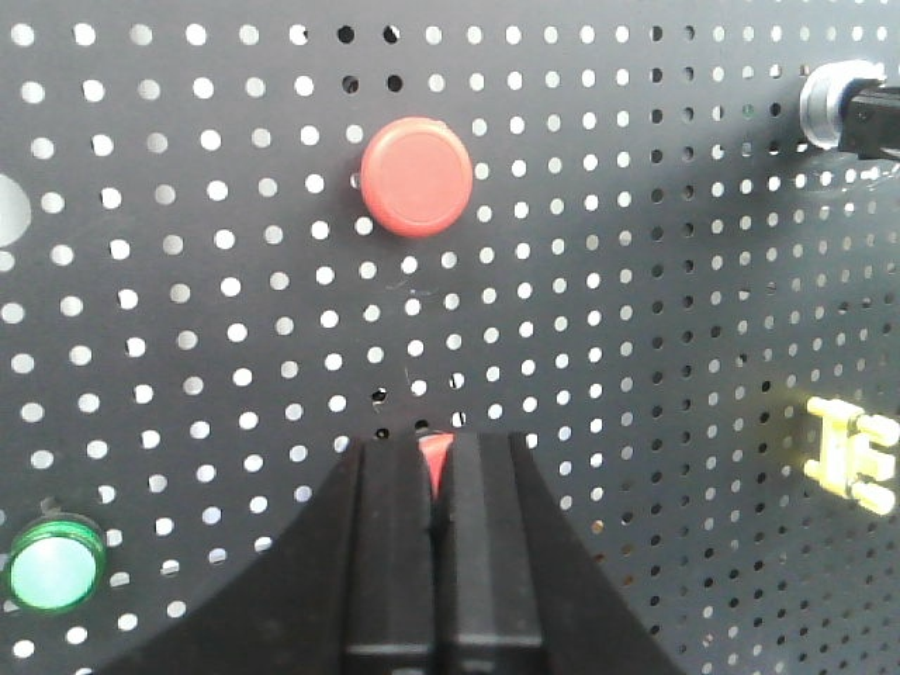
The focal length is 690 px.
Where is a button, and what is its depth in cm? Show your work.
Pixel: (416, 165)
Edge pixels: (416, 118), (416, 236)
Apparent size = 236 − 118 = 118 px
Actual size ≈ 3.9 cm
Depth = focal length × actual size ÷ apparent size = 690 × 3.9 ÷ 118 = 22.8 cm
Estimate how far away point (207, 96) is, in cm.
22.3
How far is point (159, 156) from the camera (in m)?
0.222
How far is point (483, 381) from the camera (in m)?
0.279
